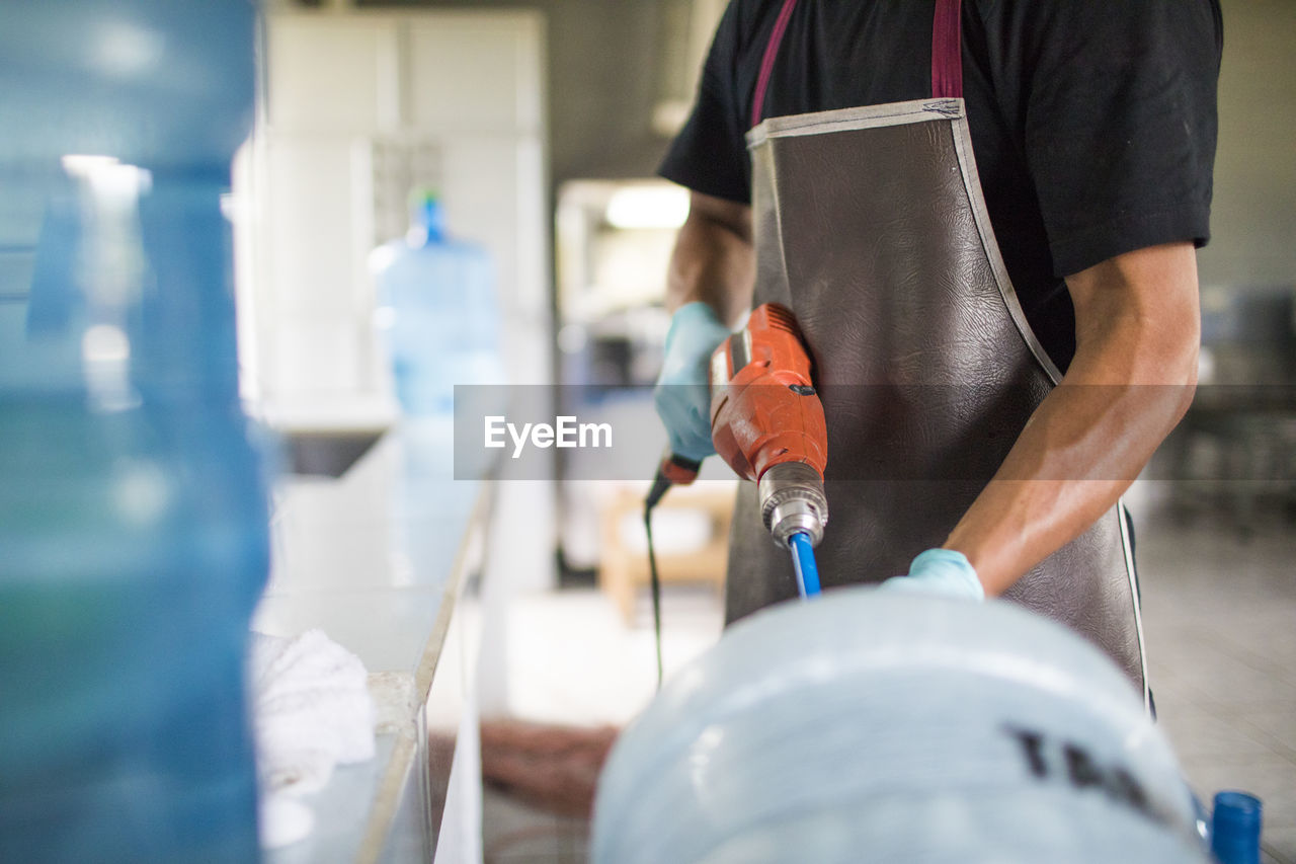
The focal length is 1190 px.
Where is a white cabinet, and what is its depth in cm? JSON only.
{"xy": [363, 181], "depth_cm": 326.9}
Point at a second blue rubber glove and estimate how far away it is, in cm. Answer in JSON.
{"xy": [689, 379], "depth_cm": 102.1}
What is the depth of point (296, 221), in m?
3.256
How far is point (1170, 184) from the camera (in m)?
0.717
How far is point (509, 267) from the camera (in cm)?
331.1
